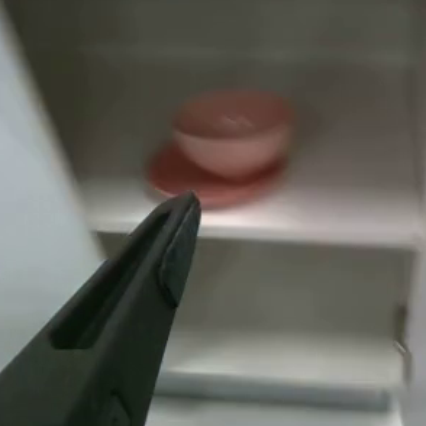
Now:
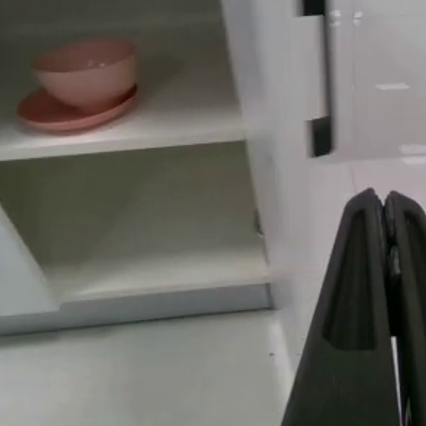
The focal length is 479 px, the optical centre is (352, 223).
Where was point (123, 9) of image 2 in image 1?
[263, 36]
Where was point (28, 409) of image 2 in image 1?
out of view
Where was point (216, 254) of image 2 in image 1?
[334, 345]
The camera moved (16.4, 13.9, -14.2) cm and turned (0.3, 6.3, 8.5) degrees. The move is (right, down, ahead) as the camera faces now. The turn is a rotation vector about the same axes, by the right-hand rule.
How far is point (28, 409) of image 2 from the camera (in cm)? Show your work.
Match in image 1: out of view, so can't triangulate
Estimated depth ≈ 77.2 cm
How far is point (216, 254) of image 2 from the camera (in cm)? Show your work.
Match in image 1: (334, 345)
Lens distortion: small
Corrected for the turn = (334, 345) rotated by (-0.3, -6.3, -8.5) degrees = (300, 354)
Parallax in y = 354 - 254 = 100 px
Pixels from centre = 354 - 223 = 131 px
Depth = (focal length · move down - pixels from centre · move ahead) / parallax = (479 · 13.9 - 131 · (-14.2)) / 100 = (6658.1 - (-1860.2)) / 100 = 8518.3 / 100 = 85.2 cm
